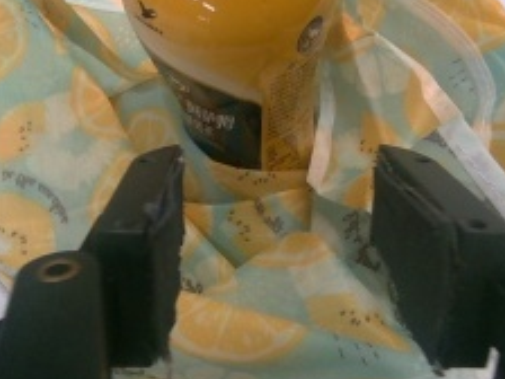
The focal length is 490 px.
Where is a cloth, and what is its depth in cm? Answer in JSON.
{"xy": [43, 147], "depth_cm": 21.1}
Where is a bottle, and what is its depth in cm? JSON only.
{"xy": [233, 12], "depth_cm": 12.1}
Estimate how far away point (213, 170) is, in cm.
18.8
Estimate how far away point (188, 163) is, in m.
0.194
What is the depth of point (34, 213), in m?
0.203
